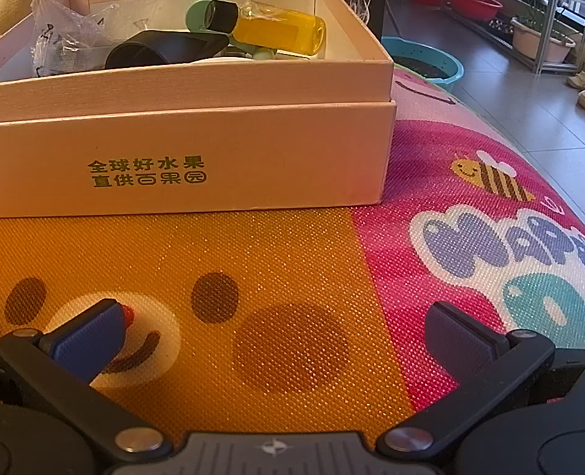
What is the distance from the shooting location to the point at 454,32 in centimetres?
210.3

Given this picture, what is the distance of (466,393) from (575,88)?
215.0 cm

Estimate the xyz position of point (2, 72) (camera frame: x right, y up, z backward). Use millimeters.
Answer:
(-160, 88, -202)

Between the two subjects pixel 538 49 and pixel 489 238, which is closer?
pixel 489 238

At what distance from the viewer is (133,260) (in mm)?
177

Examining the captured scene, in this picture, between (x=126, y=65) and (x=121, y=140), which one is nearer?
(x=121, y=140)

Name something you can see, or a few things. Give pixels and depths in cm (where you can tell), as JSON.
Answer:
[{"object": "black cap", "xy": [221, 16], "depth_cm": 26.1}, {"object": "pink cardboard box", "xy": [170, 146], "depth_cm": 17.3}, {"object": "crumpled clear bag", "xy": [59, 41]}]

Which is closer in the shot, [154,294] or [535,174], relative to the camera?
[154,294]

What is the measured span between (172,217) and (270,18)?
156mm

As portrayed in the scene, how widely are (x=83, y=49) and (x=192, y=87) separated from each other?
10.6 cm

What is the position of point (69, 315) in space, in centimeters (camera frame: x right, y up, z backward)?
(-8.3, -3.1, -15.5)

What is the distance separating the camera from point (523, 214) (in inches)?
8.27

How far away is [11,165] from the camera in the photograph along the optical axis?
16.8 centimetres

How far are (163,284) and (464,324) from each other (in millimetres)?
111

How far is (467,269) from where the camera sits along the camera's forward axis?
0.584 feet

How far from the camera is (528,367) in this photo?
73mm

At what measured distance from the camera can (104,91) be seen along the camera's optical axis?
154mm

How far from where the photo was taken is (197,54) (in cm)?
24.4
